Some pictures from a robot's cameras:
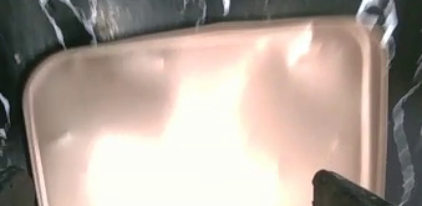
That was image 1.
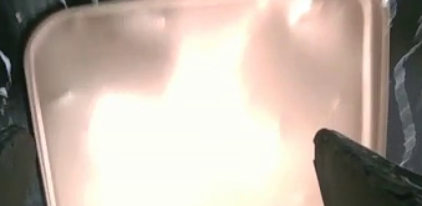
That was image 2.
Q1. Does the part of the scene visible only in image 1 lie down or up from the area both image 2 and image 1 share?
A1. up

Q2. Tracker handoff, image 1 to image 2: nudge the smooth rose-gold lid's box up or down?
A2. up

